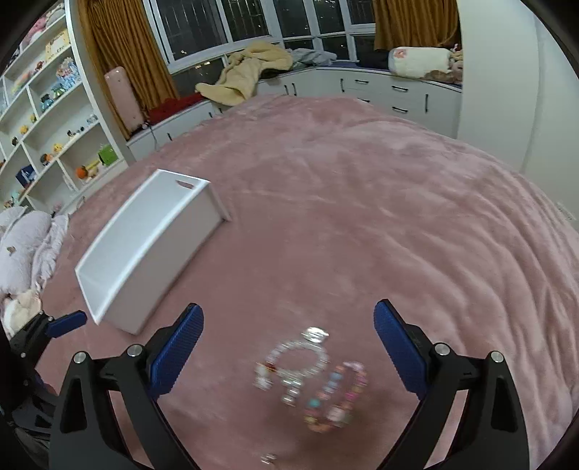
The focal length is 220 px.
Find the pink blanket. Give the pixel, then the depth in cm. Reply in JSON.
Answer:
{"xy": [362, 216], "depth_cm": 35.5}

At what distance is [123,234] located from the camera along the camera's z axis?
1.215ft

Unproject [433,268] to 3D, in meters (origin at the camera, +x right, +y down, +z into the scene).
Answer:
(0.203, 0.040, 0.264)

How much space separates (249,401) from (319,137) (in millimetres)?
586

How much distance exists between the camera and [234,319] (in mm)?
286

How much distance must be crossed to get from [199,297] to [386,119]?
710mm

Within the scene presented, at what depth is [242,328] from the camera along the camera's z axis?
10.89 inches

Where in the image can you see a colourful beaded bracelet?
(336, 397)

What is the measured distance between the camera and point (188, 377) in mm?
240

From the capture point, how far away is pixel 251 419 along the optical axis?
196mm

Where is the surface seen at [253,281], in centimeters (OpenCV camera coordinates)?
(-5.3, 6.1, 31.9)

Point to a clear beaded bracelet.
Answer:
[300,357]

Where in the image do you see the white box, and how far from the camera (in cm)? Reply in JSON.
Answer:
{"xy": [144, 253], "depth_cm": 27.0}

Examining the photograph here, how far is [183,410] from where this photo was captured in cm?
21.1

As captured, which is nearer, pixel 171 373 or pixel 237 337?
pixel 171 373

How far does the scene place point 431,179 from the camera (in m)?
0.375

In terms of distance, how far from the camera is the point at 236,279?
32.6cm

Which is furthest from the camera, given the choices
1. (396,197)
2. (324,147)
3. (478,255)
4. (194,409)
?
(324,147)

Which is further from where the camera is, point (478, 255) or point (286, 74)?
point (286, 74)

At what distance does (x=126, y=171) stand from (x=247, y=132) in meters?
0.811

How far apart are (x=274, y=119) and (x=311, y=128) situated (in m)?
0.119
